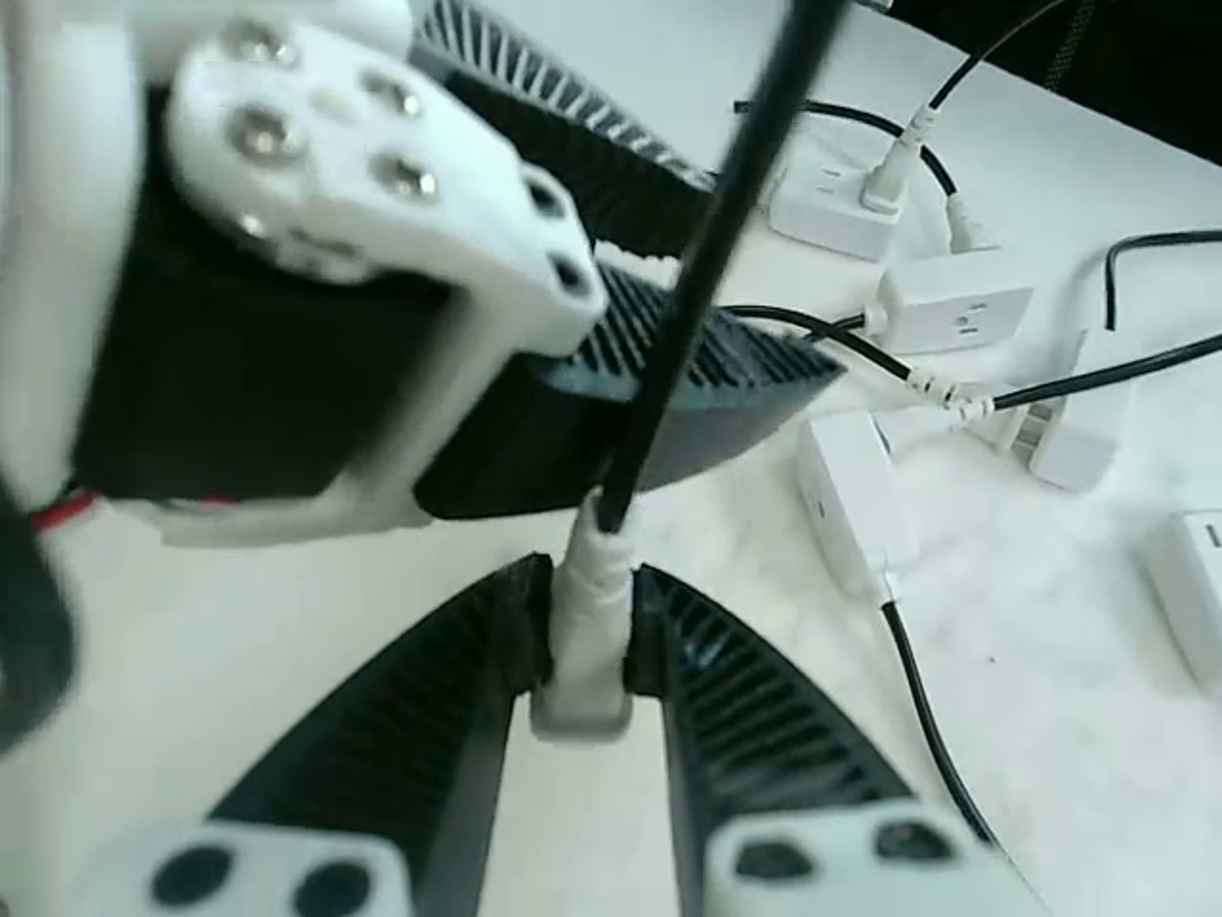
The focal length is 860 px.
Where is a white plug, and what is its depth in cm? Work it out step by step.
Position in the image: (583, 673)
Edge pixels: (550, 613), (630, 616)
Size in the image = √((630 − 550)² + (616 − 613)²) = 80 px
Actual size ≈ 1.1 cm
Distance from the camera = focal length × actual size / size in the image = 860 × 1.1 / 80 = 11.8 cm
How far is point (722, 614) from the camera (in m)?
0.12
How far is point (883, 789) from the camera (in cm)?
8.3
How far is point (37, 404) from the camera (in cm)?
6.8
